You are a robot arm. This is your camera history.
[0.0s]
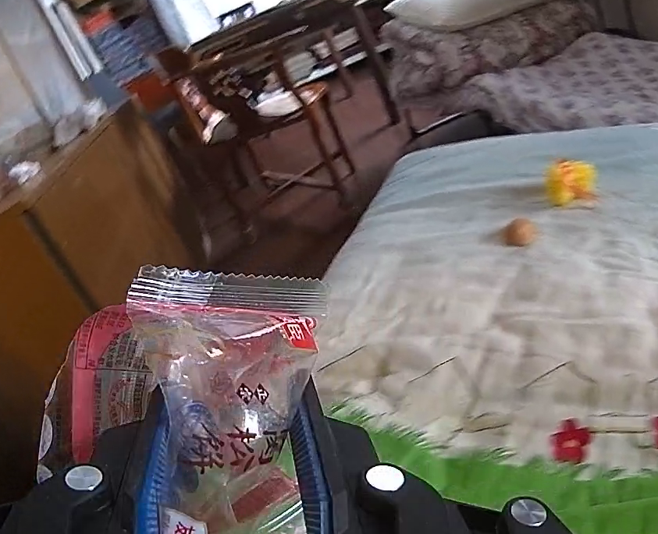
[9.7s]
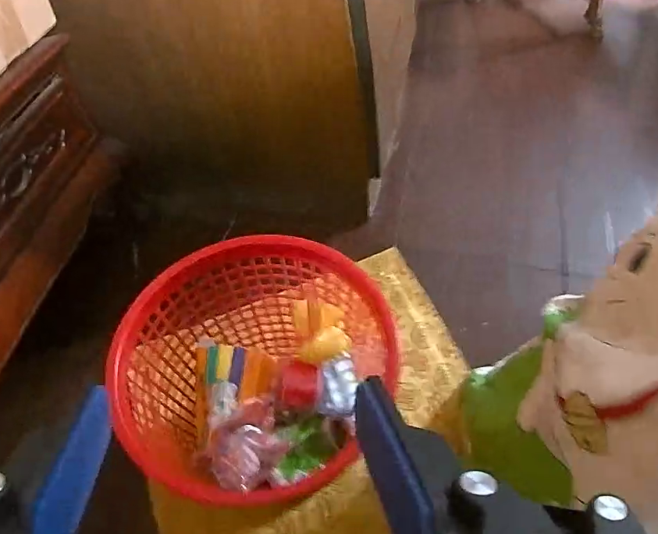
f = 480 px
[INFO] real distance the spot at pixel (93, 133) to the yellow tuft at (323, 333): 0.527 metres
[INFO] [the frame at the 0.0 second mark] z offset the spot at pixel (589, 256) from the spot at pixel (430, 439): 0.090 metres
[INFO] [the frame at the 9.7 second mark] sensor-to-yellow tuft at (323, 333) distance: 0.385 metres
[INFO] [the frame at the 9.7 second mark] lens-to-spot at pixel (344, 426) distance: 0.396 metres
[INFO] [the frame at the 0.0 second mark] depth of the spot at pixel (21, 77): 1.067 metres
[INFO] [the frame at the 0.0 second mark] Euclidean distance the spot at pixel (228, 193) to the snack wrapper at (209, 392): 1.717 metres
